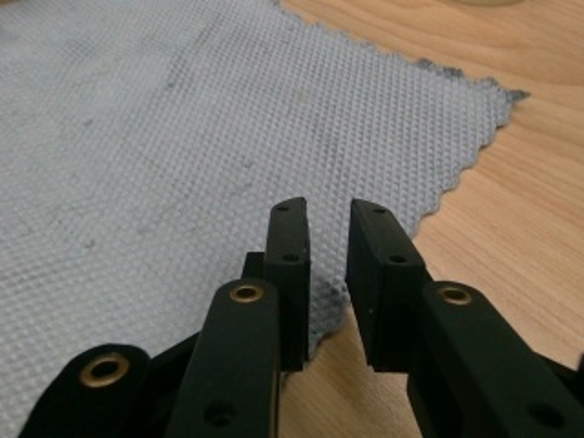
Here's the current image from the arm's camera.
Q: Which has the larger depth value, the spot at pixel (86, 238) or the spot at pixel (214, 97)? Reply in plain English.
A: Comparing the spot at pixel (214, 97) and the spot at pixel (86, 238), the more distant object is the spot at pixel (214, 97).
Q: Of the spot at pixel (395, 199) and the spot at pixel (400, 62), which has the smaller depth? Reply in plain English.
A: Of the spot at pixel (395, 199) and the spot at pixel (400, 62), the one in front from the camera's view is the spot at pixel (395, 199).
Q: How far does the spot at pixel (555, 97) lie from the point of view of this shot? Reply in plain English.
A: The spot at pixel (555, 97) has a depth from the camera of 164 mm.
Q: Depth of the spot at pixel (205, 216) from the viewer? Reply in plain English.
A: The scene depth at the spot at pixel (205, 216) is 137 mm.
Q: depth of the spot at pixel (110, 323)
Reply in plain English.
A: The spot at pixel (110, 323) appears at a camera distance of 117 mm.
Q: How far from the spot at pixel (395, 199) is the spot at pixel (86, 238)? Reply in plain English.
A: The Euclidean distance from the spot at pixel (86, 238) to the spot at pixel (395, 199) measures 106 mm.
